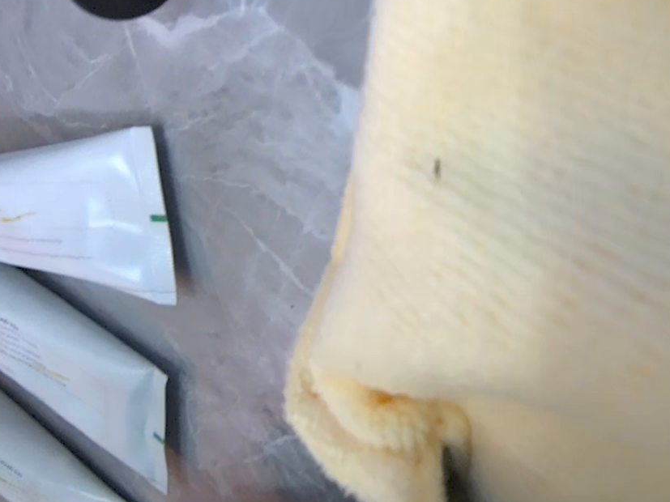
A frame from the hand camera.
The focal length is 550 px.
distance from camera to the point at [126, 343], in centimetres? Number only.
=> 22.1
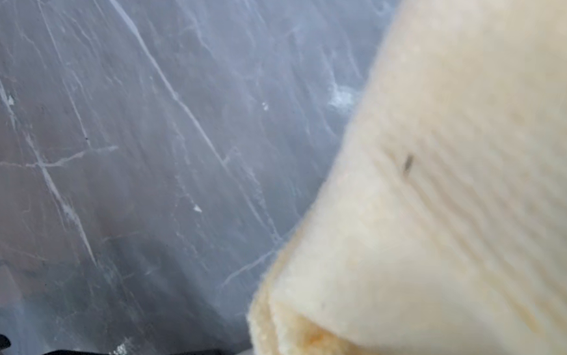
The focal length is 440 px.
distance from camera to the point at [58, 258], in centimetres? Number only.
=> 24.0
